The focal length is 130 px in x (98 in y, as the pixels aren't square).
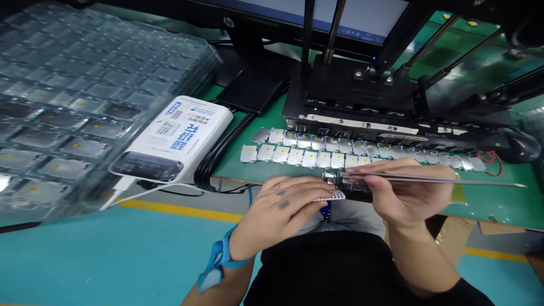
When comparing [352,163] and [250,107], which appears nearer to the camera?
[352,163]

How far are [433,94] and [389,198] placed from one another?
0.21 m

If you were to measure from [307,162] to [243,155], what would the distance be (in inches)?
3.70

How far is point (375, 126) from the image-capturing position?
0.15m

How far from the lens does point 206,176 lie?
221mm

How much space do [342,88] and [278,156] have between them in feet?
0.49

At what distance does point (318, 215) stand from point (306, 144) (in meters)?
0.35

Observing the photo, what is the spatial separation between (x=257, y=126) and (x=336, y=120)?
12.8 centimetres

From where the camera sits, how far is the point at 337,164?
18.9cm

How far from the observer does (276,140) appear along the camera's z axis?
22.0 centimetres

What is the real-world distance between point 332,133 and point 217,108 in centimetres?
17.3

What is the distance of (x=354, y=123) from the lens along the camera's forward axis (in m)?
0.16

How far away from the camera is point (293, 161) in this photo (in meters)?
0.20

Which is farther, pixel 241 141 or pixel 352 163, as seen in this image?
pixel 241 141

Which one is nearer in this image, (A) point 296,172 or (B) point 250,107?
(A) point 296,172

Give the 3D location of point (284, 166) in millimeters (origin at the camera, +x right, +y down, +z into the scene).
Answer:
(18, 26, 204)

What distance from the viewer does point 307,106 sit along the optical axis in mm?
176

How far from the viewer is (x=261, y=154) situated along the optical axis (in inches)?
8.46

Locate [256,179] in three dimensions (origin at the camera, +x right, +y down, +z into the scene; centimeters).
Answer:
(-2.0, 4.9, 20.4)

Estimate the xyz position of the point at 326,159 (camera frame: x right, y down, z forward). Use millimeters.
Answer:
(82, 13, 195)

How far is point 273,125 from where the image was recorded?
0.23 metres
